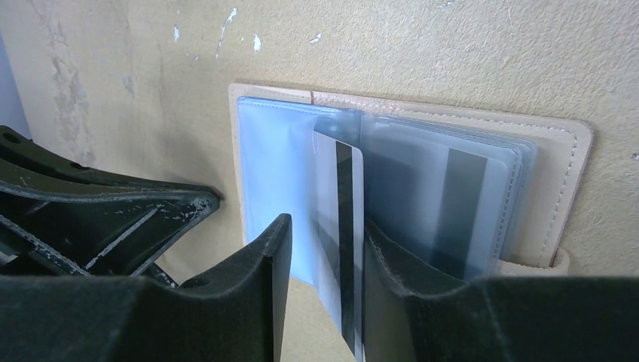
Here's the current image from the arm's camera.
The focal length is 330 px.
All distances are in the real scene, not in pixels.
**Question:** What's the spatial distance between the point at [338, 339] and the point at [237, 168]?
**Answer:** 4.6 inches

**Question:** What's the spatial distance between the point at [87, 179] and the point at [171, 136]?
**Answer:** 2.6 inches

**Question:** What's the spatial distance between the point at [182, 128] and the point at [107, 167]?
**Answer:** 6.6 inches

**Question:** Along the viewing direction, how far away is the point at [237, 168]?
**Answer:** 7.8 inches

